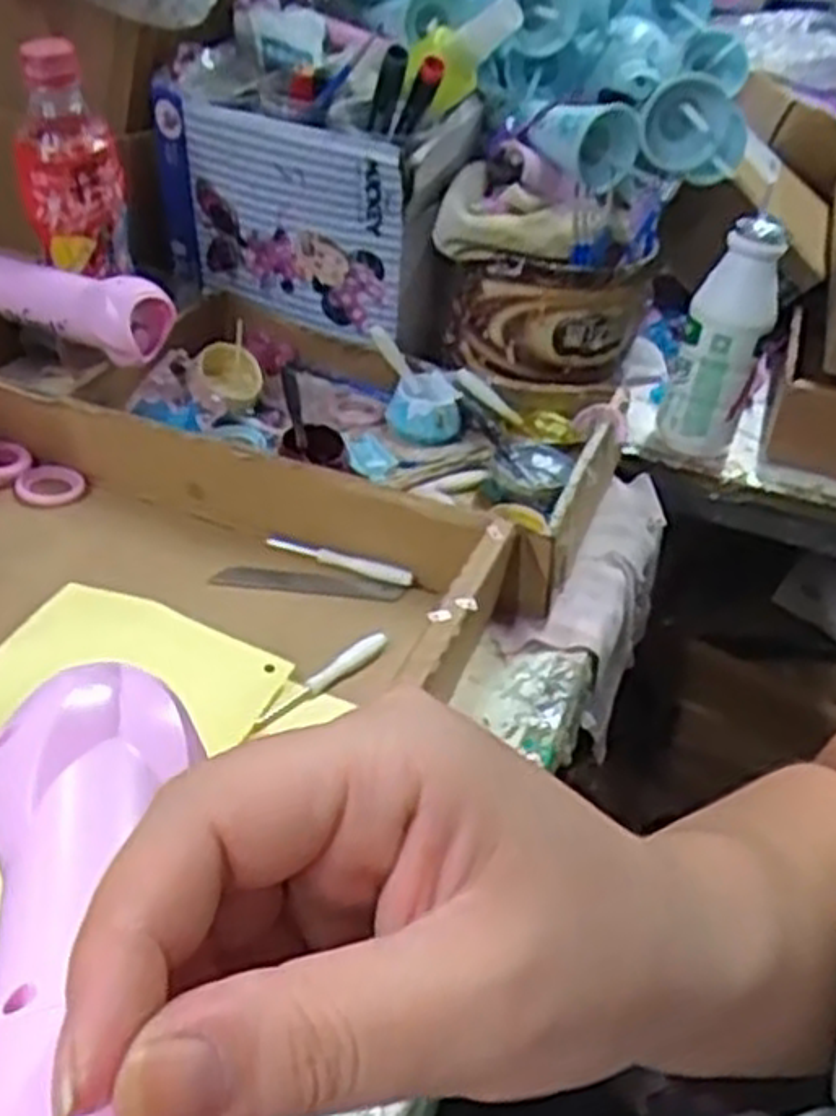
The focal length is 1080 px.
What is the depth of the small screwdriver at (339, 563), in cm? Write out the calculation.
Edge pixels: (264, 543), (414, 581)
True size parallel to the image plane: about 8.2 cm
Size in the image = sqrt((414 - 264)^2 + (581 - 543)^2) = 155 px
Depth = focal length * true size / size in the image = 1080 * 8.2 / 155 = 57.1 cm
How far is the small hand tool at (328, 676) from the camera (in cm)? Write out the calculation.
Edge pixels: (252, 726), (387, 636)
True size parallel to the image plane: about 7.3 cm
Size in the image = sqrt((387 - 252)^2 + (726 - 636)^2) = 162 px
Depth = focal length * true size / size in the image = 1080 * 7.3 / 162 = 48.7 cm
